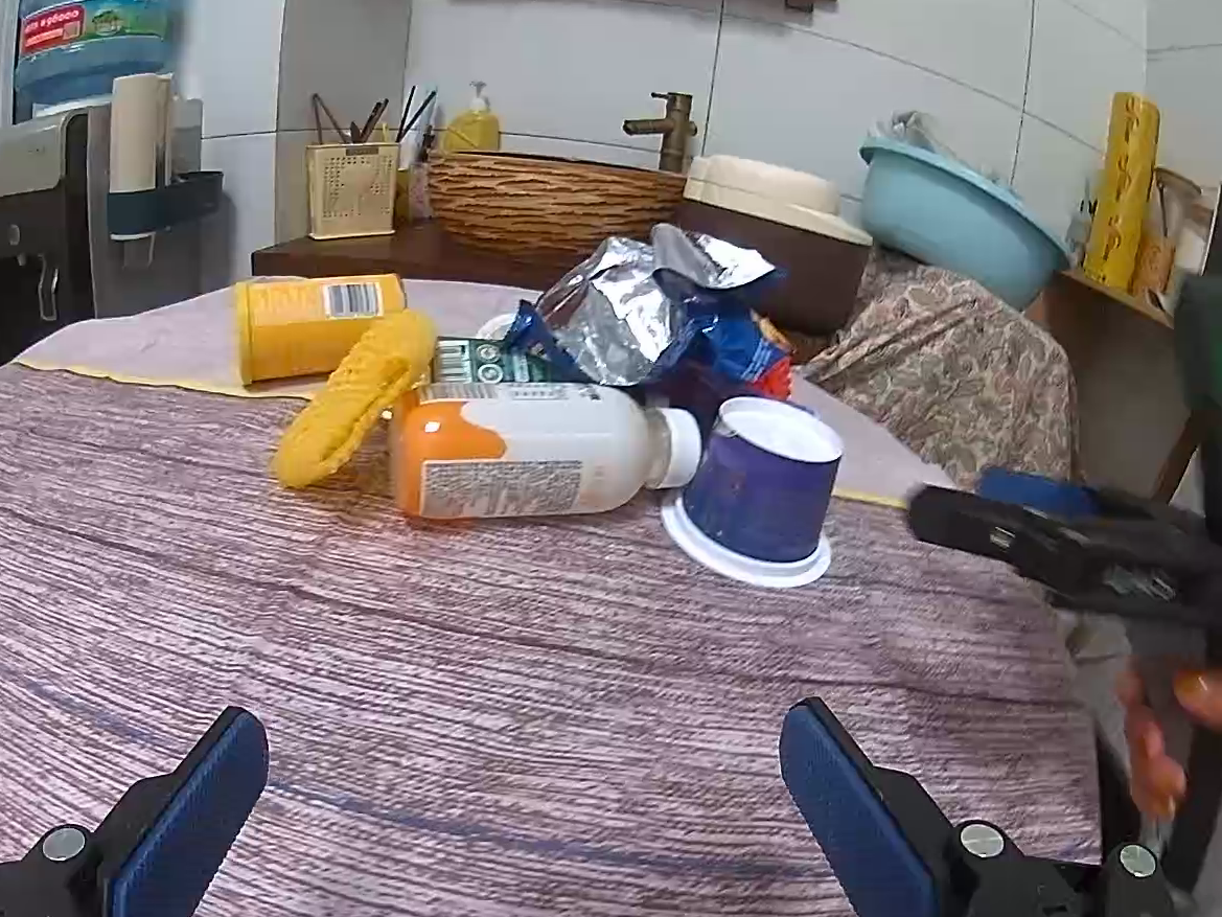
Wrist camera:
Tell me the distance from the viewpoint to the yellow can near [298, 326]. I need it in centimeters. Approximately 36.8 centimeters.
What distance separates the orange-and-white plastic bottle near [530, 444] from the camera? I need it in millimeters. Approximately 263 millimeters.
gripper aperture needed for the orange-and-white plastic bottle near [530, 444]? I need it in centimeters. Just about 5.7 centimeters.
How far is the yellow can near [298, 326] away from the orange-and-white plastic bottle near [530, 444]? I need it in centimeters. 19.9 centimeters
